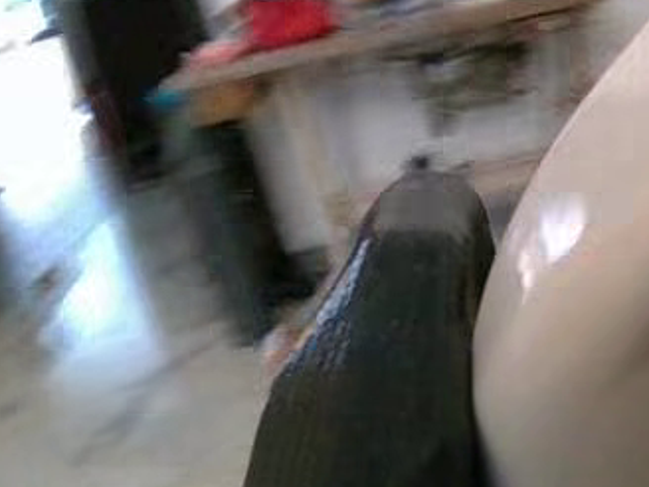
**Question:** Tell me the distance from the viewpoint to pixel (644, 418). (in meters)
**Answer:** 0.054 m

**Question:** Tell me the distance from the viewpoint to pixel (501, 414). (in meters)
**Answer:** 0.058 m

**Question:** Tell me the distance from the viewpoint to pixel (499, 295). (in meters)
**Answer:** 0.060 m

**Question:** Tell me the distance from the viewpoint to pixel (509, 262). (in meters)
**Answer:** 0.060 m

